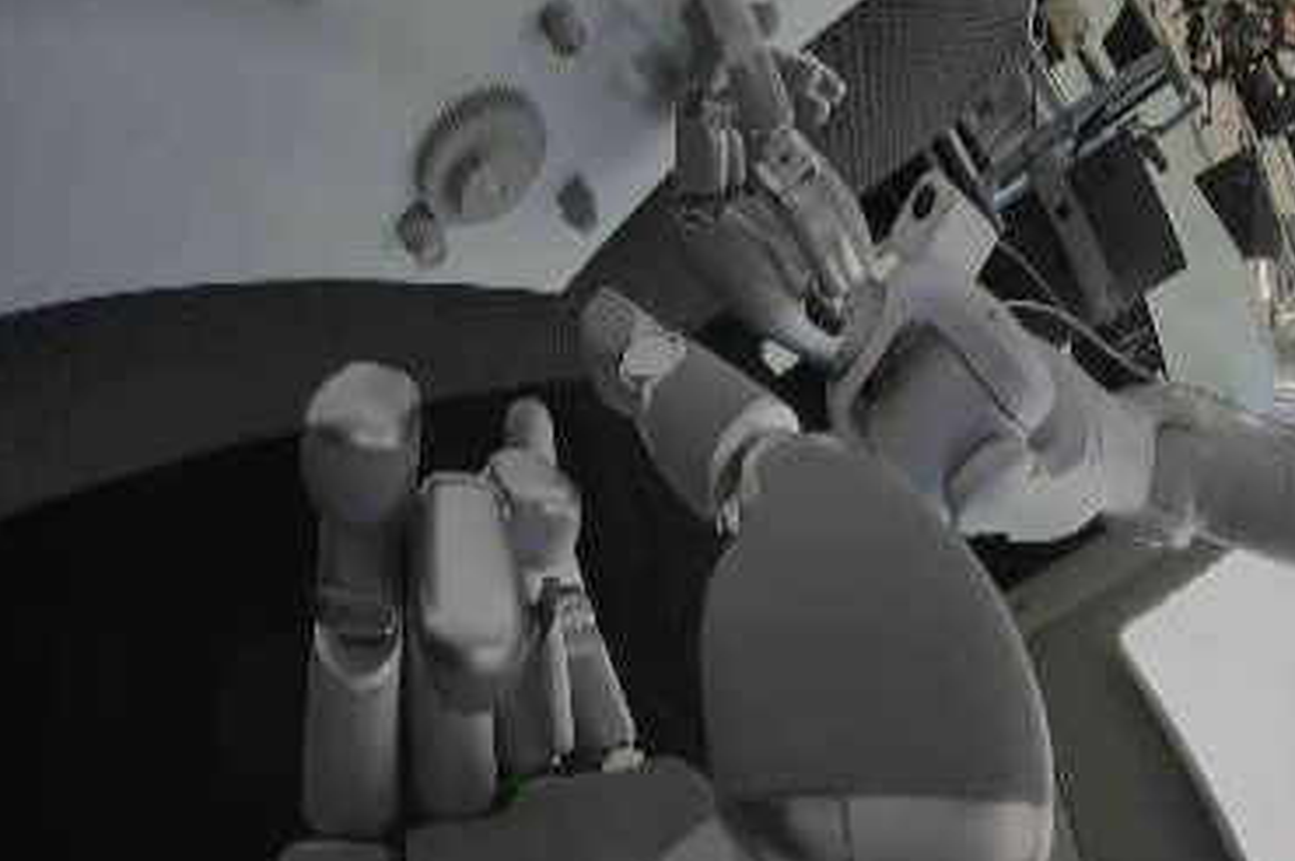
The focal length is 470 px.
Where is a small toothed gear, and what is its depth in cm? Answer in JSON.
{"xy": [484, 152], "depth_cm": 17.0}
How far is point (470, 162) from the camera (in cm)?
17.0
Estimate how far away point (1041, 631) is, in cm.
190.8
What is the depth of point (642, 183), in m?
0.293
